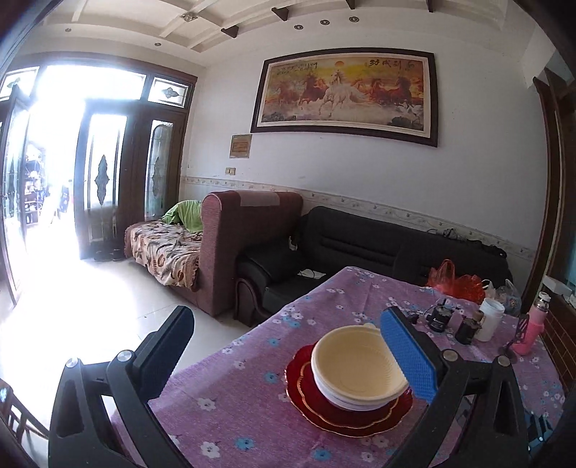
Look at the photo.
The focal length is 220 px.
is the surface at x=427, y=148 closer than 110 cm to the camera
nope
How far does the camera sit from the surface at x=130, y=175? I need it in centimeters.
230.2
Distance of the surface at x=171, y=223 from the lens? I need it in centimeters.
243.4
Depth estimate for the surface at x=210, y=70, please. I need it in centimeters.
251.7
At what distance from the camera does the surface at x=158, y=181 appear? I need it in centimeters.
272.9
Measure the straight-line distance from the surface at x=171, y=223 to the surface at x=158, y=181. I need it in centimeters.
85.1
